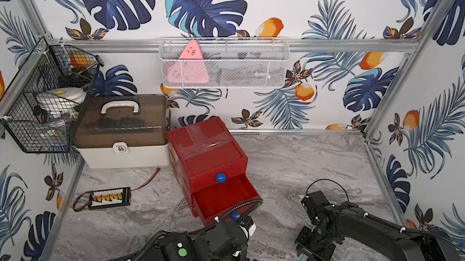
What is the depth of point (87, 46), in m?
0.955
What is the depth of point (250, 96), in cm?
115.2
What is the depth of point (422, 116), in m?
0.955
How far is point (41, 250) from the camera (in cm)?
95.6
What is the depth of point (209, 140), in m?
0.911
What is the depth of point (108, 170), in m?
1.110
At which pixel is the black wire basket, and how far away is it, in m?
(41, 112), 0.862 m
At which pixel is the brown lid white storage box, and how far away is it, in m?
(110, 132), 0.989 m
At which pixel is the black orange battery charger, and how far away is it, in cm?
(109, 198), 101.2 cm
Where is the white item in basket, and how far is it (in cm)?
(64, 103), 81.7 cm
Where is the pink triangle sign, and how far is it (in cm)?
(192, 52), 90.1 cm
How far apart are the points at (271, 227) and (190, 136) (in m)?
0.396
